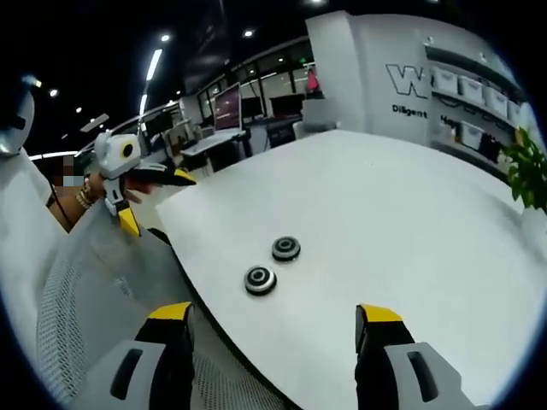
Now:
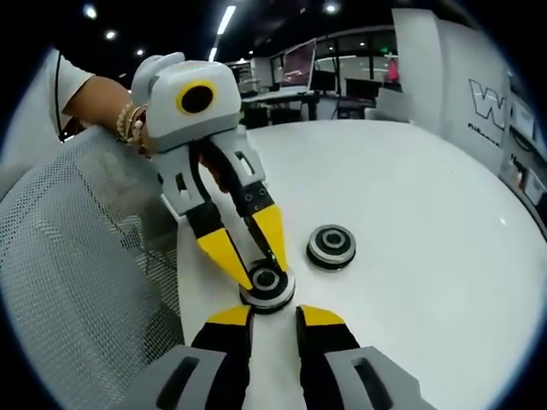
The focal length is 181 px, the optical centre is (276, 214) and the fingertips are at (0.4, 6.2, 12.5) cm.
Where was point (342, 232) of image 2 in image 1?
[289, 239]
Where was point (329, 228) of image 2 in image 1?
[281, 239]
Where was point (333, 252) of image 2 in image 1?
[287, 250]
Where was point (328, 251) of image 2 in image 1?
[284, 251]
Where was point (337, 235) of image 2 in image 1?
[286, 241]
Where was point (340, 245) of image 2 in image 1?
[290, 246]
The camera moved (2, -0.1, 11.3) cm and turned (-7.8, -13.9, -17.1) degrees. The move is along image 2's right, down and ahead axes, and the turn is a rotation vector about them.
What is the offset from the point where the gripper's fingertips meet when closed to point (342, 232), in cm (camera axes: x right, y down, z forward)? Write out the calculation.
In image 1: (289, 239)
Lens distortion: too large to triangulate
Depth ≈ 15.2 cm
Right of the camera ≈ 5.8 cm
Down from the camera ≈ 1.6 cm
From the fingertips = (right, down, depth) − fingertips = (5.8, 1.6, 15.2) − (0.4, 6.2, 12.5) = (5.4, -4.6, 2.7) cm
Between the fingers? no
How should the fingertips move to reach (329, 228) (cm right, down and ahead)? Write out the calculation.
In image 1: (281, 239)
Lens distortion: small
Corrected for the turn = (281, 239) rotated by (7.8, 13.9, 17.1) degrees = (321, 222)
Parallax in x = 321 − 329 = -8 px, too small to triangulate
Depth ≈ 15.8 cm
Right of the camera ≈ 4.8 cm
Down from the camera ≈ 1.2 cm
From the fingertips = (right, down, depth) − fingertips = (4.8, 1.2, 15.8) − (0.4, 6.2, 12.5) = (4.4, -5.0, 3.3) cm
Between the fingers? no
